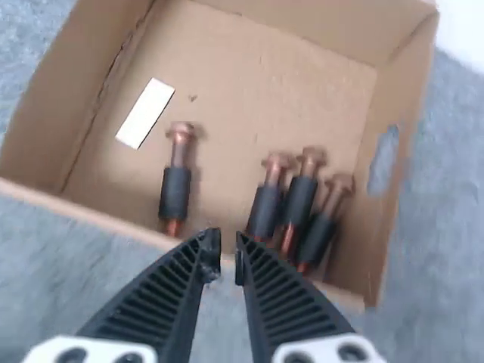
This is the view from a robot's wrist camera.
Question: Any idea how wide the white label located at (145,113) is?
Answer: ~19 mm

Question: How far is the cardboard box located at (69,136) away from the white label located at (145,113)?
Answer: ~52 mm

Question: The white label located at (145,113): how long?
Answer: ~51 mm

